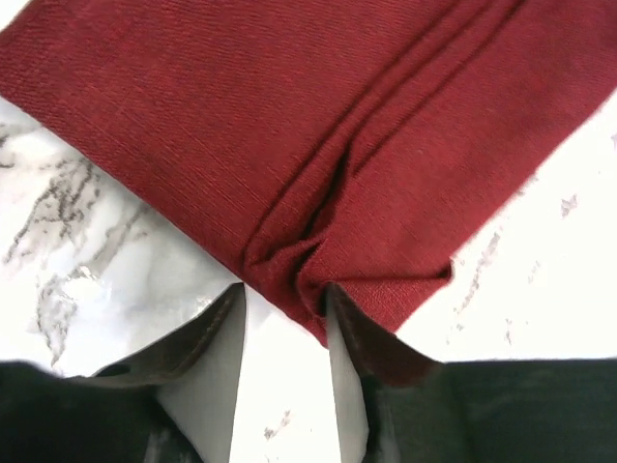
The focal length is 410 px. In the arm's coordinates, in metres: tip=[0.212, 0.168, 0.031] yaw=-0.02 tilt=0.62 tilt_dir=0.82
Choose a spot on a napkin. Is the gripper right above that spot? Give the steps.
Napkin: at (280, 124)
Spot straight below the gripper: (281, 288)
Error right in the image ≈ 0.007 m
Error up in the image ≈ 0.057 m
Image right, in the arm's axes = (cos(yaw), sin(yaw)) = (cos(-0.02), sin(-0.02)) = (1.000, -0.020)
Image up, in the arm's axes = (-sin(yaw), cos(yaw)) = (0.020, 1.000)
Move = error right * image right + error up * image up = 0.007 * (1.000, -0.020) + 0.057 * (0.020, 1.000) = (0.008, 0.057) m
Target = tip + move = (0.212, 0.168) + (0.008, 0.057) = (0.220, 0.225) m
Distance to move = sqrt(0.008^2 + 0.057^2) = 0.058 m
Lined up (within 0.02 m)? 0.058 >= 0.02, so no
